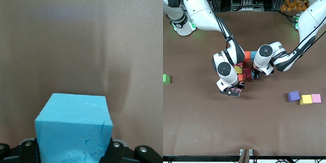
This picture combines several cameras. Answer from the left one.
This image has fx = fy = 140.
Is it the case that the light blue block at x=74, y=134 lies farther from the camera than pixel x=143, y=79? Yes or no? no
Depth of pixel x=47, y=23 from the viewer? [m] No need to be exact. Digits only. 0.15
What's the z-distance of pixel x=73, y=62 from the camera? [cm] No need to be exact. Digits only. 16
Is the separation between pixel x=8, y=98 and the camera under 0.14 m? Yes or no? no
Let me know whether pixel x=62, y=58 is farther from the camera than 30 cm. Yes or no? no
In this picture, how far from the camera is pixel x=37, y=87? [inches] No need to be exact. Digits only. 7
